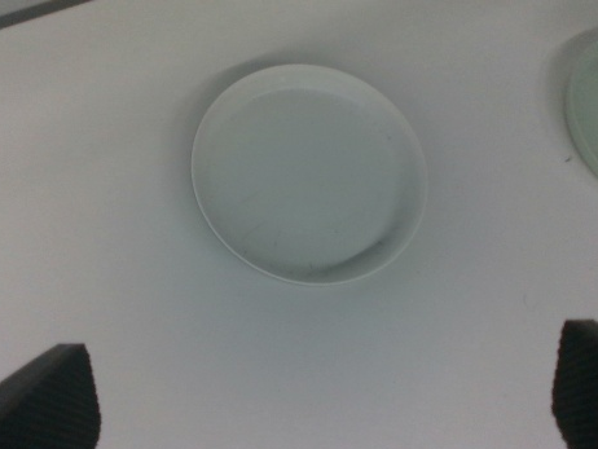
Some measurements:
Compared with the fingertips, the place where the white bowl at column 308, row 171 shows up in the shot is higher.
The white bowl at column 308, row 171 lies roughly 36.9 cm from the fingertips.
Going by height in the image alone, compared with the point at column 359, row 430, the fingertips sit higher.
